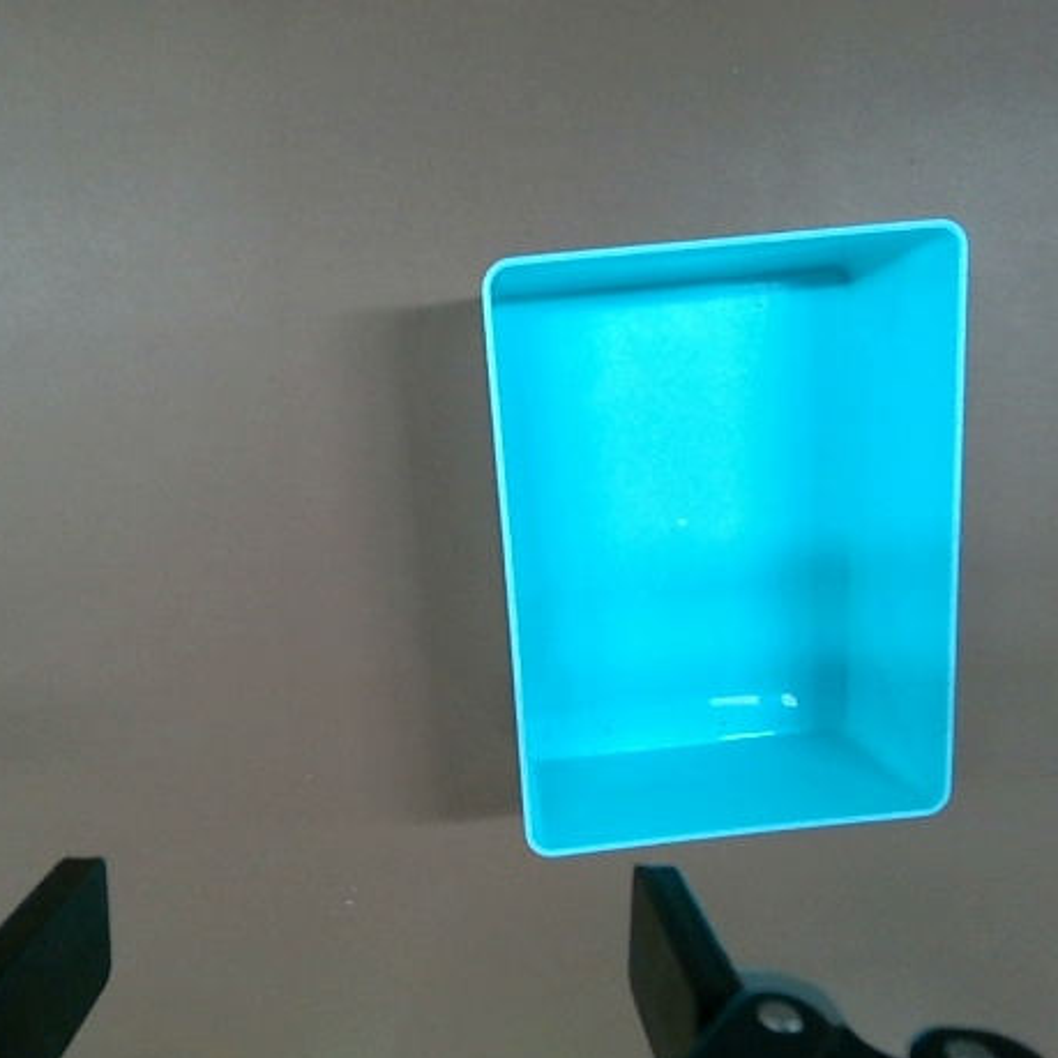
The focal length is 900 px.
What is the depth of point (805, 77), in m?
0.51
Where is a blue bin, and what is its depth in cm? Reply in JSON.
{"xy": [731, 413], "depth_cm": 55.1}
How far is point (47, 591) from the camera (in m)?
0.56
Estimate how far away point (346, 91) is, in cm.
50.6
